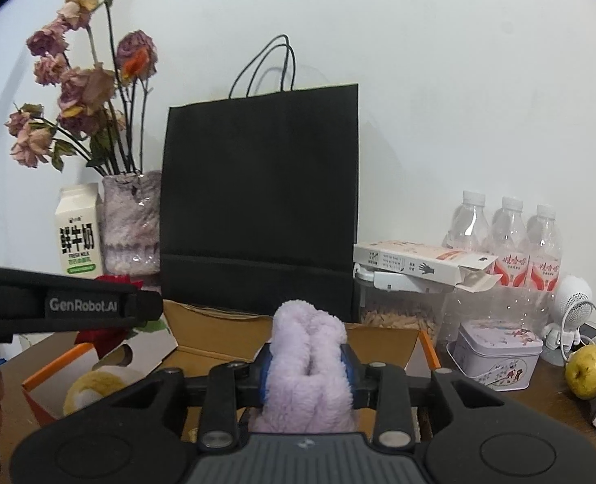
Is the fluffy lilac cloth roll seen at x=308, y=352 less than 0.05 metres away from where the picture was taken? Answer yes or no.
No
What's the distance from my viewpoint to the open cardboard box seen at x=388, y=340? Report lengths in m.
Around 0.302 metres.
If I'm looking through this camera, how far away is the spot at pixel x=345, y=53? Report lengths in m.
0.386 metres.
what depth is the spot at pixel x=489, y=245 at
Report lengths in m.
About 0.355 metres from the camera.
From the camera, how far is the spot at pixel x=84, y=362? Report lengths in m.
Estimated at 0.222 metres.
